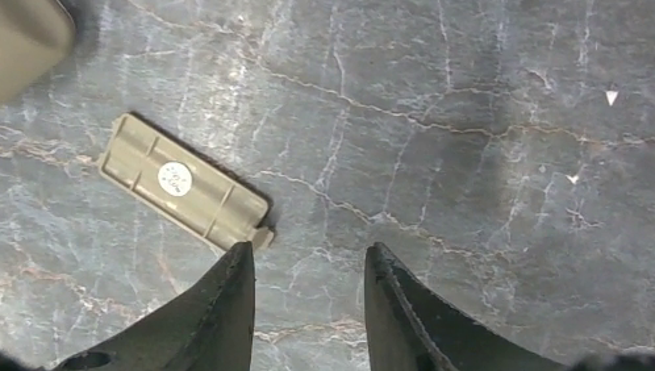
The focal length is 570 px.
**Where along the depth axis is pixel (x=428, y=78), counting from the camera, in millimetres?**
160 millimetres

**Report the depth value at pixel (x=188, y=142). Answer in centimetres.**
18.0 centimetres

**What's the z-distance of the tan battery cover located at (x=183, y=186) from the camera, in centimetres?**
18.3 centimetres

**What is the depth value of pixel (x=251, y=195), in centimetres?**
18.0 centimetres

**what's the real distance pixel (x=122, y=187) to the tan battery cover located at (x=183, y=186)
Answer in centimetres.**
2.2 centimetres

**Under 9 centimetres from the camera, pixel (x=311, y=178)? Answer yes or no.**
No

